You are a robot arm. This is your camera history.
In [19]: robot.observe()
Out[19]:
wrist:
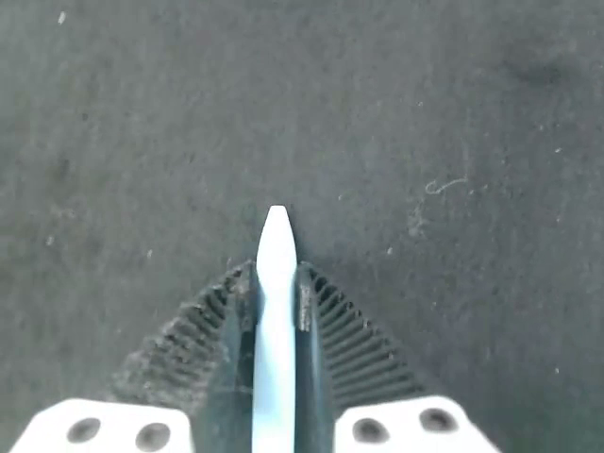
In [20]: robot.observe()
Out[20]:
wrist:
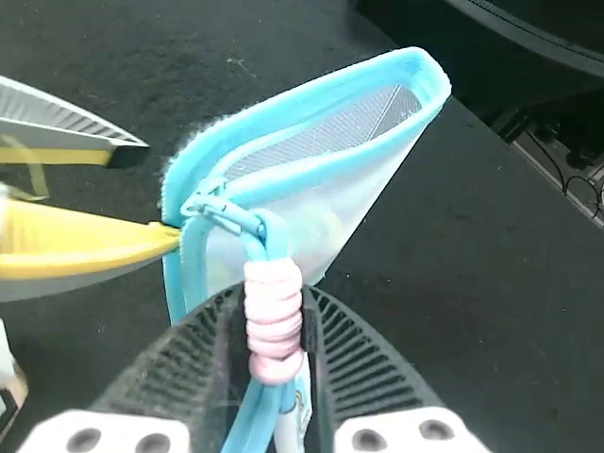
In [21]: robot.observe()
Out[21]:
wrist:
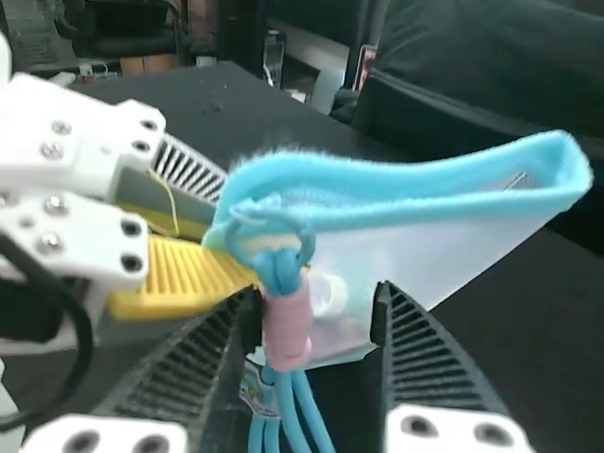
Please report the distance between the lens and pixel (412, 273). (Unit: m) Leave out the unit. 0.174
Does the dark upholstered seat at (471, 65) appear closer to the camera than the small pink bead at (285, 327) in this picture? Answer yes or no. No
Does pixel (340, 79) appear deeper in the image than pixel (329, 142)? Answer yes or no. Yes
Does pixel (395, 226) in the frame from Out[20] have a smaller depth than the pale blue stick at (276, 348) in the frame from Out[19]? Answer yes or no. No
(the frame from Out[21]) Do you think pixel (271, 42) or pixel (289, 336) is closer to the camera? pixel (289, 336)
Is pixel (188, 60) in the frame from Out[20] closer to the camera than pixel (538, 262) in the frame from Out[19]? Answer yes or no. No
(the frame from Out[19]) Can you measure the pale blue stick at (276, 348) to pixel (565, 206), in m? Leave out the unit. 0.096
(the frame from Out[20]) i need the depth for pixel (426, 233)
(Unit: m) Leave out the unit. 0.389
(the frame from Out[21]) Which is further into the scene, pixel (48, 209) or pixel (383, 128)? pixel (383, 128)
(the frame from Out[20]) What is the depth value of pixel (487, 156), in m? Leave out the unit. 0.446
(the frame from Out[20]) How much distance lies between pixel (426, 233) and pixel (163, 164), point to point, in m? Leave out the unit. 0.240
